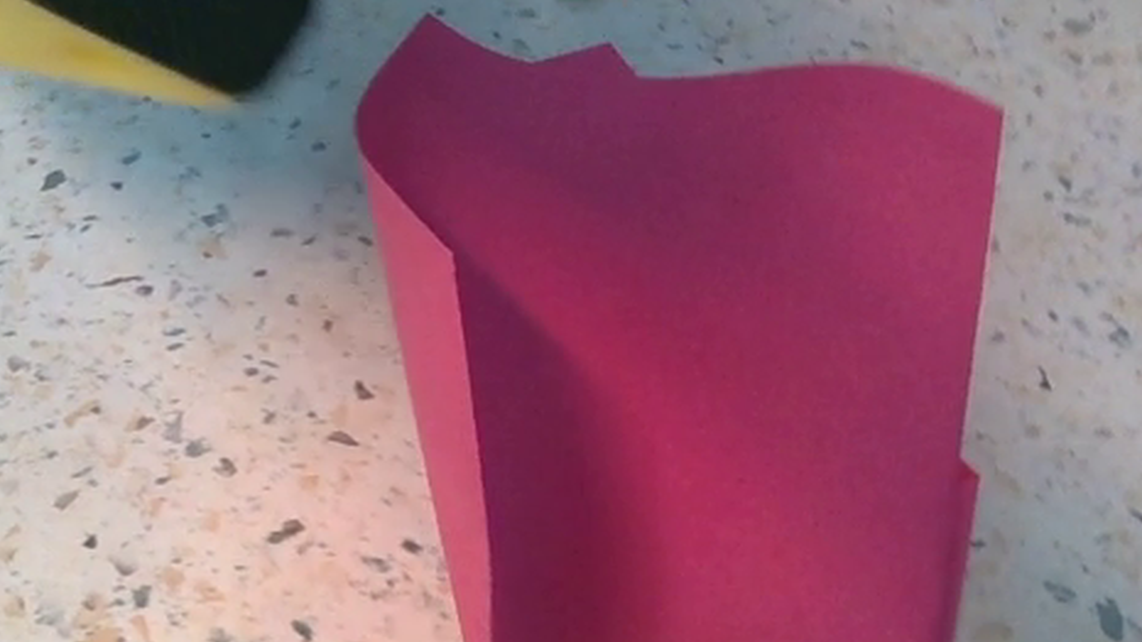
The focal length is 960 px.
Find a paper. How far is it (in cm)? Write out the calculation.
Position in the image: (689, 297)
Edges: (425, 459), (973, 486)
Size in pixels = √((973 - 425)² + (486 - 459)²) = 549 px
True size ≈ 6.9 cm
Distance from the camera = focal length × true size / size in pixels = 960 × 6.9 / 549 = 12.1 cm
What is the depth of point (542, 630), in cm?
10.4
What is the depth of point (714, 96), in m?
0.149
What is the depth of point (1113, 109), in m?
0.160
